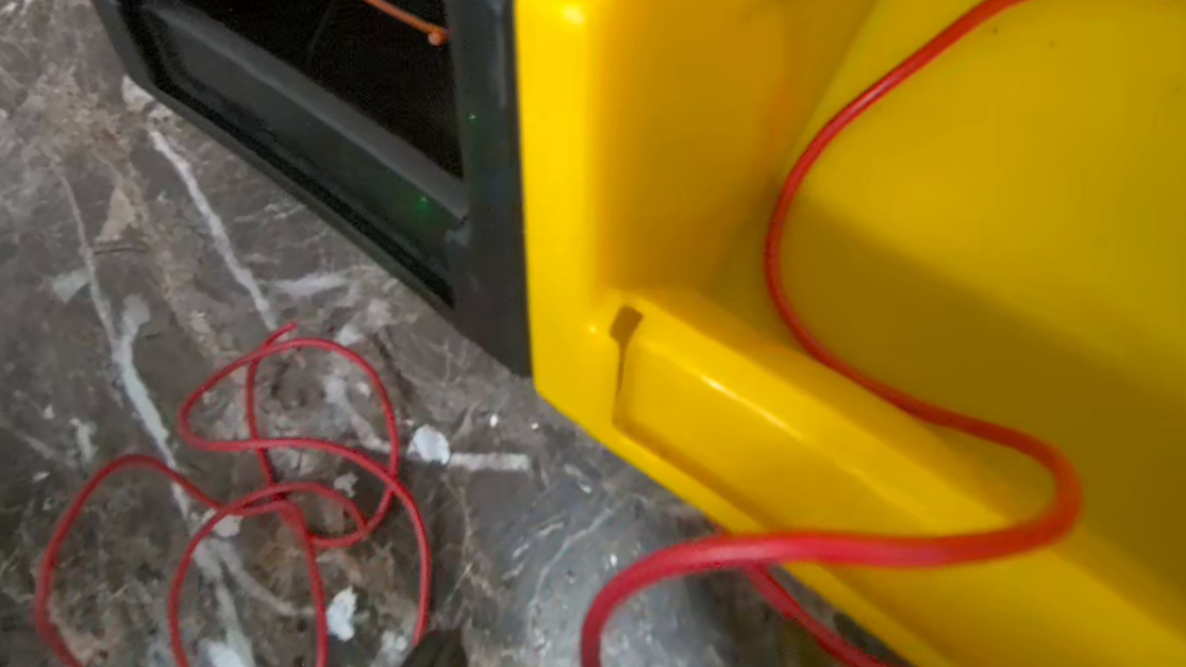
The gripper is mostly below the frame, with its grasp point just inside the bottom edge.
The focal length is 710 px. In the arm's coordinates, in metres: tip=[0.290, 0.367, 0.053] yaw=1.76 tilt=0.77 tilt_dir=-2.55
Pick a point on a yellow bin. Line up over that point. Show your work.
Yellow bin: pixel (697, 11)
Where the gripper would land: (682, 601)
Offset right in the picture ≈ 0.022 m
Offset up in the picture ≈ 0.069 m
Picture right, in the arm's axes = (cos(yaw), sin(yaw)) = (cos(1.76), sin(1.76)) = (-0.188, 0.982)
Picture up, in the arm's axes = (-sin(yaw), cos(yaw)) = (-0.982, -0.188)
Move = offset right * picture right + offset up * picture up = 0.022 * (-0.188, 0.982) + 0.069 * (-0.982, -0.188) = (-0.072, 0.009) m
New position = tip + move = (0.290, 0.367) + (-0.072, 0.009) = (0.218, 0.376) m
Distance to move = sqrt((-0.072)^2 + 0.009^2) = 0.073 m
Lined up already (within 0.02 m)? 0.073 >= 0.02, so no
